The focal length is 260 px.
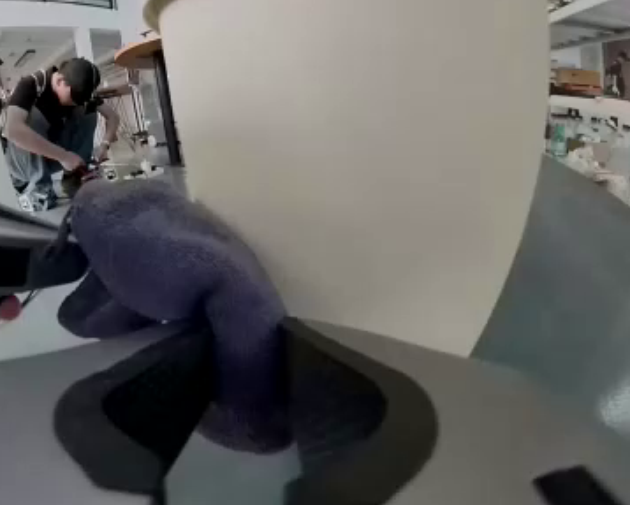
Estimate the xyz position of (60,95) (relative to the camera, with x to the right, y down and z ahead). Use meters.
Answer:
(-1.199, -0.706, 0.739)

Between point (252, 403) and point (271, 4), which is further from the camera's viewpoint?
point (252, 403)

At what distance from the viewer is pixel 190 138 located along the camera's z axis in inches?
4.17

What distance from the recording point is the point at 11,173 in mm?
821

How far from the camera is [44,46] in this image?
2.326 meters

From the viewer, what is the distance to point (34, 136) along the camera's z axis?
64.8cm

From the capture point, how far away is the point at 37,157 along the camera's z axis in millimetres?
756

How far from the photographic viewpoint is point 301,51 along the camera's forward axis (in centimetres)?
7.3

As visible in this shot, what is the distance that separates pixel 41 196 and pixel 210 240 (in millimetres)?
1314

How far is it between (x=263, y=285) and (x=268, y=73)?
0.262ft

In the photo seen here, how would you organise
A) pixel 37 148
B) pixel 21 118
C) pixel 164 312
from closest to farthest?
1. pixel 164 312
2. pixel 21 118
3. pixel 37 148

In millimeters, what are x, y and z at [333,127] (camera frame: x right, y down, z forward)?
(8, -43, 87)

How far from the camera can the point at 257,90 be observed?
82 millimetres

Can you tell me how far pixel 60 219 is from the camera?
72.1 centimetres

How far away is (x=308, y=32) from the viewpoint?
0.069m

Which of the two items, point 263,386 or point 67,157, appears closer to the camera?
point 263,386

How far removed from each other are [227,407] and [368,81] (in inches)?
5.45

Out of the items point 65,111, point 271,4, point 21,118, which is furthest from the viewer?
point 65,111

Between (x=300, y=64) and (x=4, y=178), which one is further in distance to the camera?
(x=4, y=178)

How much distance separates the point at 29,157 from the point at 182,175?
80.5 cm

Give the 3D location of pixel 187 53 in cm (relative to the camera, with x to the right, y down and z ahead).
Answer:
(-4.9, -8.1, 8.0)

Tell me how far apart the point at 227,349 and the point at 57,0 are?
6.102 m

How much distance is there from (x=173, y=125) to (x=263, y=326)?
1.676m
